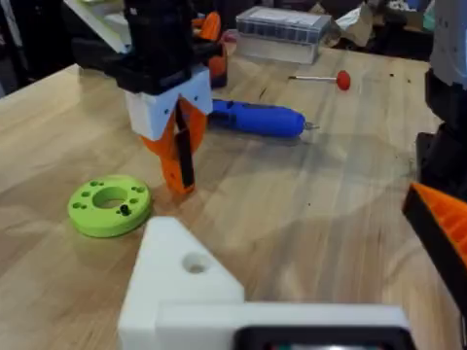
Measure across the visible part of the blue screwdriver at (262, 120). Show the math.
True size ≈ 4.4 cm
Edges: (261, 134), (264, 105)
Apparent size = √((264 - 261)² + (134 - 105)²) = 29 px
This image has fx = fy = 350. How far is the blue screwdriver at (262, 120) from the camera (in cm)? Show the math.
Distance from the camera = focal length × true size / apparent size = 350 × 4.4 / 29 = 53.1 cm
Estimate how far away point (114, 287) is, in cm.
32.9
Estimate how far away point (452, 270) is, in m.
0.160
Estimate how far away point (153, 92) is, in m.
0.314
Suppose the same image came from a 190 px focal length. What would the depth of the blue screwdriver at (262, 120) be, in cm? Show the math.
Distance from the camera = focal length × true size / apparent size = 190 × 4.4 / 29 = 28.8 cm
